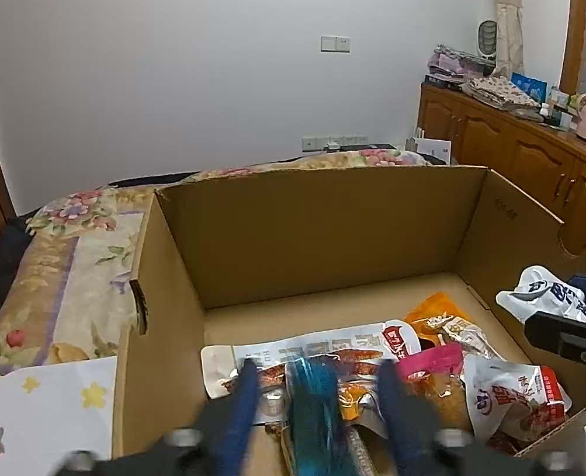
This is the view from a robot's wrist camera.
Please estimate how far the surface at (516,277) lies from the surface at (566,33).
1.89 m
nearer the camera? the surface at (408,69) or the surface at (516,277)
The surface at (516,277)
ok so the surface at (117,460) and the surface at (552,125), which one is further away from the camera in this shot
The surface at (552,125)
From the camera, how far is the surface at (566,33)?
1.22 m
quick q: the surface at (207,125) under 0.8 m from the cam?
Nope
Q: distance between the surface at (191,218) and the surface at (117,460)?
0.22 m
